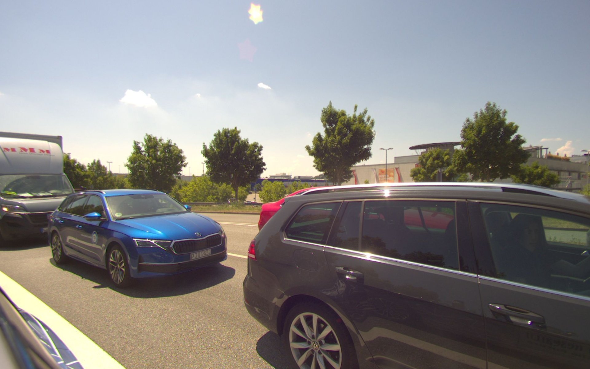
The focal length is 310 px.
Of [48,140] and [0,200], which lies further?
[48,140]

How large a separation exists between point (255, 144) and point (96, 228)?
31731 mm

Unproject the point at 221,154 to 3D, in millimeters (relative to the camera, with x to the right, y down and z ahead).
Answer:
(-7600, -3136, 33676)

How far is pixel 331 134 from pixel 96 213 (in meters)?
20.1

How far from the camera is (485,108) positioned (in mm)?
23905

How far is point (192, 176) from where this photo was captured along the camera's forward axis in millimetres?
58036

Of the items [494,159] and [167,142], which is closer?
[494,159]

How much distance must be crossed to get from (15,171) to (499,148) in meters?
28.3

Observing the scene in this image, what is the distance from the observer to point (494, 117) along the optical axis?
23.8 metres

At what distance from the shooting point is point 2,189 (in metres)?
9.08

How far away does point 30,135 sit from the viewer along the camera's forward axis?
32.9ft

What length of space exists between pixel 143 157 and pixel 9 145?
99.0 feet

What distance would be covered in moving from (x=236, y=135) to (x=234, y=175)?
15.0 feet

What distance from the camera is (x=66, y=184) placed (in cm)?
979

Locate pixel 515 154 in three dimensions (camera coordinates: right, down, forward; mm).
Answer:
(17467, -2177, 23818)

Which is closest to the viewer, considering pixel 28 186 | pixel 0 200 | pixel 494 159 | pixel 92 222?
pixel 92 222

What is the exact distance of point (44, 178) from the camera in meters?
10.1

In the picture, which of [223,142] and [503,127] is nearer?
[503,127]

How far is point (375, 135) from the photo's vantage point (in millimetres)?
25129

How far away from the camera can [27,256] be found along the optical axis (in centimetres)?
702

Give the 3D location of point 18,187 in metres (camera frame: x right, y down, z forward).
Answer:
(-8.35, 0.12, 9.41)

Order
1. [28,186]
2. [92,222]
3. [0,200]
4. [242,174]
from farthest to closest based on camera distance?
1. [242,174]
2. [28,186]
3. [0,200]
4. [92,222]

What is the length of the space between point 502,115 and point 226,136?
2587cm
